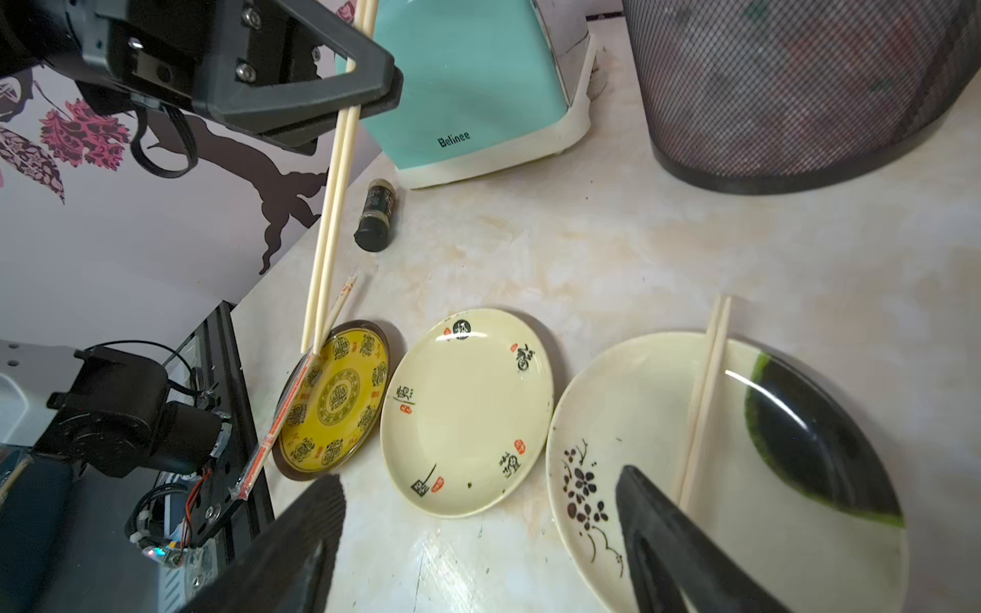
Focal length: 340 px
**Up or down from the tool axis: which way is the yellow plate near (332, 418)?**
Down.

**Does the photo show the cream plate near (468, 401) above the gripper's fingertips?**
Yes.

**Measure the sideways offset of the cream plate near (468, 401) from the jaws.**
Left by 1.0 cm.

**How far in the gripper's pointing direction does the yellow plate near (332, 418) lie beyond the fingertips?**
19.3 cm.

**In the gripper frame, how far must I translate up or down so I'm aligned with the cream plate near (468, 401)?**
Down by 11.1 cm.

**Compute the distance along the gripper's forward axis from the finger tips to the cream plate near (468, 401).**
15.4 cm.

